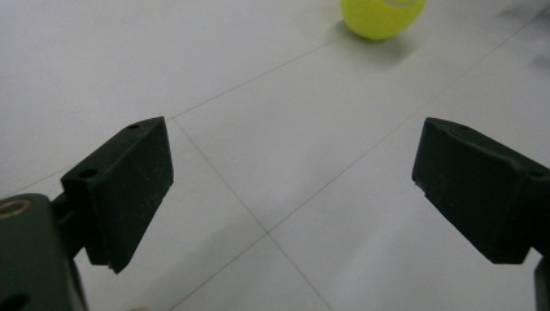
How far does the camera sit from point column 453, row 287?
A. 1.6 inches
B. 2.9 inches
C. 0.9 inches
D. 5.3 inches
D.
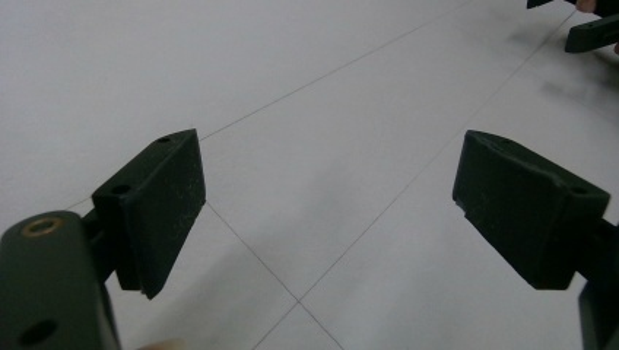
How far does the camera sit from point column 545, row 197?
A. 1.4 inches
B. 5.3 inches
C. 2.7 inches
C.
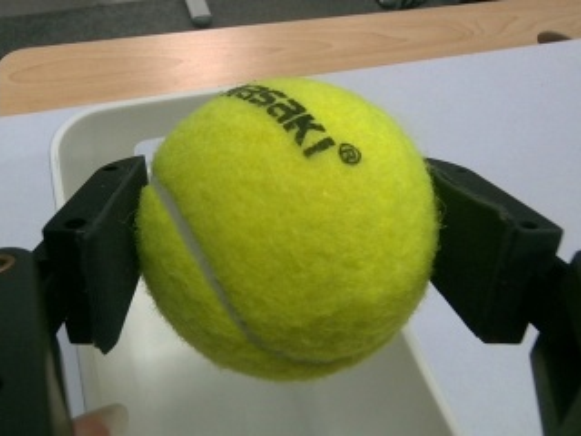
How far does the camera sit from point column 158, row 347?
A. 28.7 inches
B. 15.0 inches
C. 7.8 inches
C.
